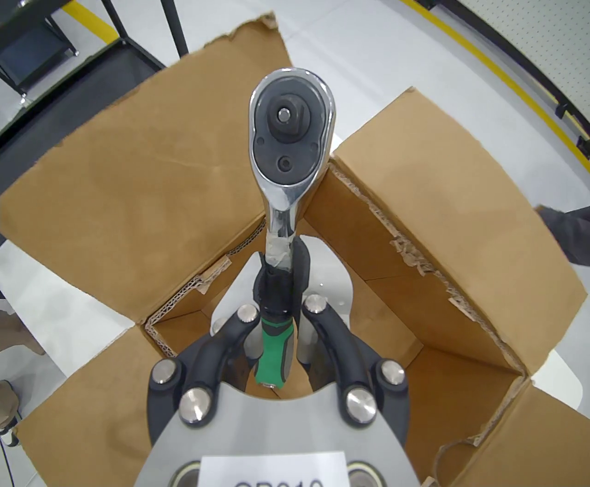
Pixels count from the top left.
The camera sees point (512, 362) at a depth of 20.1 centimeters.
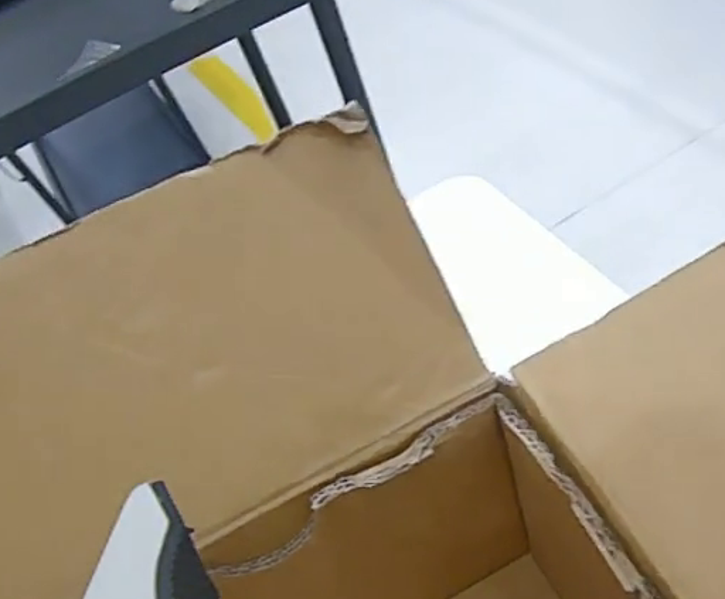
The camera sees point (169, 206) at a depth of 32.7 centimeters.
